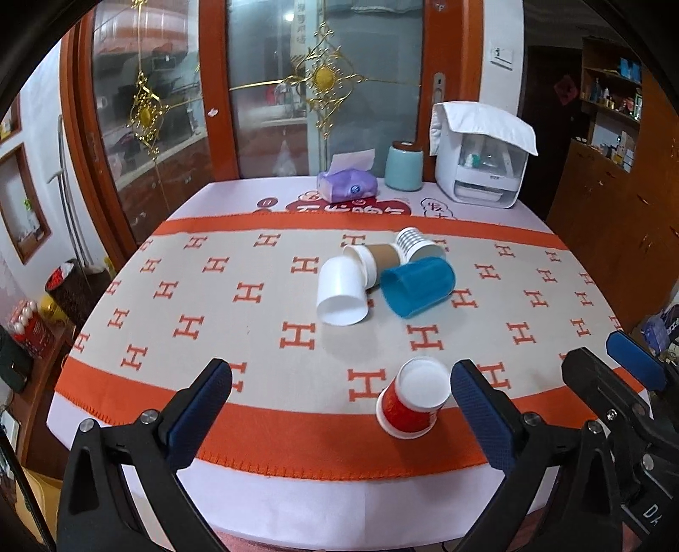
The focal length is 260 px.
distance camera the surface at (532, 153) Around 0.501 meters.
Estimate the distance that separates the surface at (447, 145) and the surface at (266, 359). About 0.683 meters.
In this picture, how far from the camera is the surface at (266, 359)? Its depth is about 0.313 meters.
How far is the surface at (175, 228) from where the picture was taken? The depth is 0.559 meters.
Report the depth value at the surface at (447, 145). 0.599 meters from the camera.
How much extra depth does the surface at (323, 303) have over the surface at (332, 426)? The surface at (323, 303) is 0.074 meters farther back.
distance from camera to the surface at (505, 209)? 0.660 meters.
